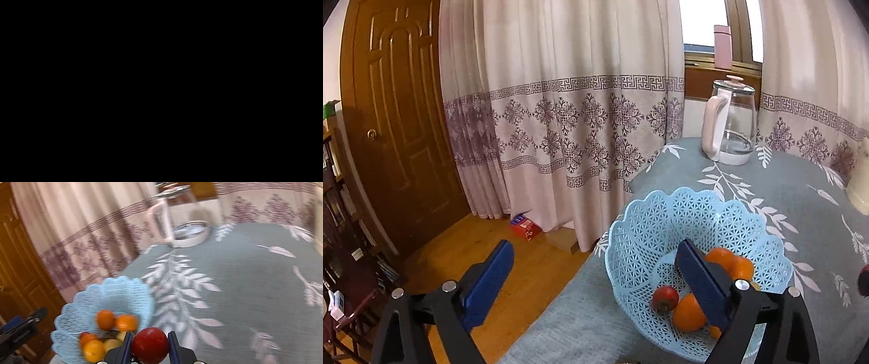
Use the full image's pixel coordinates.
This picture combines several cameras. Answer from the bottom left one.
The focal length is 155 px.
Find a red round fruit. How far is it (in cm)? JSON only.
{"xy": [150, 345], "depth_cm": 10.4}
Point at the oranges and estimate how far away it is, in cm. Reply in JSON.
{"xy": [105, 319], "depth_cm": 26.4}
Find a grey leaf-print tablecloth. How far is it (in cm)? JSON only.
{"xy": [239, 306], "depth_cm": 23.0}
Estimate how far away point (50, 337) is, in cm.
157.0
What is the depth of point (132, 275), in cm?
44.1
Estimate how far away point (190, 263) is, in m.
0.384
